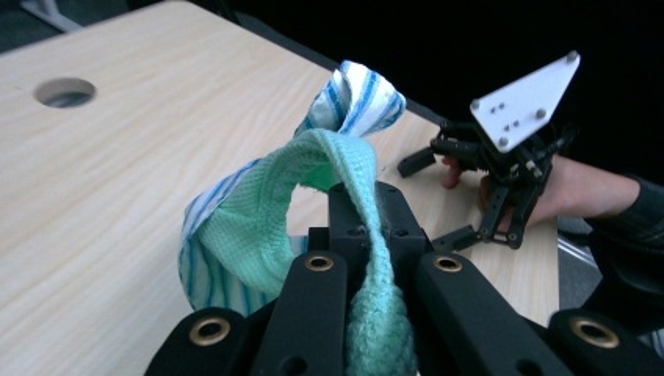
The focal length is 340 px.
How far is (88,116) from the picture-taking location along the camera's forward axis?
32.0 centimetres

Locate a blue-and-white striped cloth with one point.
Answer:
[356,97]

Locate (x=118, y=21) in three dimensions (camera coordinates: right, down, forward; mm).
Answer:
(-271, -212, 427)

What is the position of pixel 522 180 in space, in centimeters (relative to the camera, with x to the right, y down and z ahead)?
(16.4, -0.6, 29.2)

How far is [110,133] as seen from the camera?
0.31 metres

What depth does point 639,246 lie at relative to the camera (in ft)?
1.10

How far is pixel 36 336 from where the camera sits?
0.669 ft

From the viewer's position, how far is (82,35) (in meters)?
0.39

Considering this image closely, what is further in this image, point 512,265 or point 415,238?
point 512,265

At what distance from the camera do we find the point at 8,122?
0.29 meters

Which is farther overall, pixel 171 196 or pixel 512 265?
pixel 512 265

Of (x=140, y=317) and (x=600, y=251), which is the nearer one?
(x=140, y=317)

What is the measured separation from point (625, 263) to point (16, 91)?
629mm

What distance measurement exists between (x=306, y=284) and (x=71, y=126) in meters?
0.34

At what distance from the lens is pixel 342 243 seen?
0.08 metres

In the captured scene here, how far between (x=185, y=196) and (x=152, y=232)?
1.63 inches

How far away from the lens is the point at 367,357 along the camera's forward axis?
2.60 inches

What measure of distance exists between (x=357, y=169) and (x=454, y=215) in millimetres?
294
